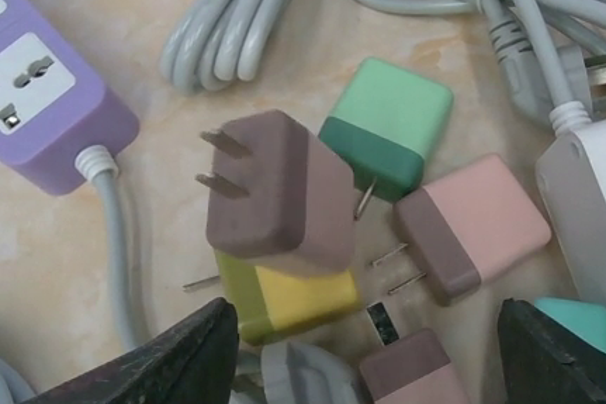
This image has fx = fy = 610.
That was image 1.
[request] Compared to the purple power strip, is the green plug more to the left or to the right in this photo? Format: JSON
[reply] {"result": "right"}
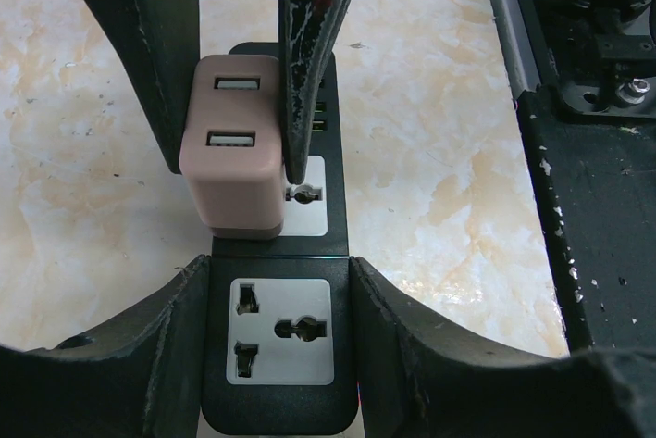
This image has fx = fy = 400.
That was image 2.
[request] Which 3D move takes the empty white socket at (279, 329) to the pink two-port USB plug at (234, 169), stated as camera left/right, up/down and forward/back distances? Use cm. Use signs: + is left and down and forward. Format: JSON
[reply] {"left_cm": 1, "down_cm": -5, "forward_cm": -3}
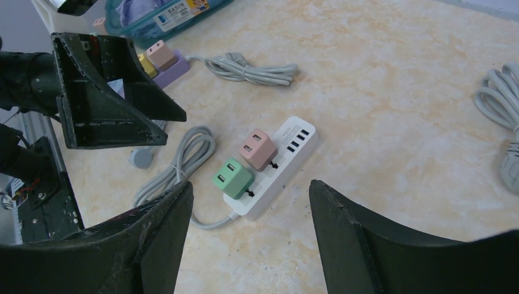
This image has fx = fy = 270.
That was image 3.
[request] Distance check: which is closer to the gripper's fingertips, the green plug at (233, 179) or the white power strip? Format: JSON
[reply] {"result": "green plug"}
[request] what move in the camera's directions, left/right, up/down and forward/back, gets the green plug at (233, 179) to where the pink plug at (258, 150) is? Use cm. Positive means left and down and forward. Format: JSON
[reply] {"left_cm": -3, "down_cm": -3, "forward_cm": 1}
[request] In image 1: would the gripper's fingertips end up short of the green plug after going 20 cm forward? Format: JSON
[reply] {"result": false}
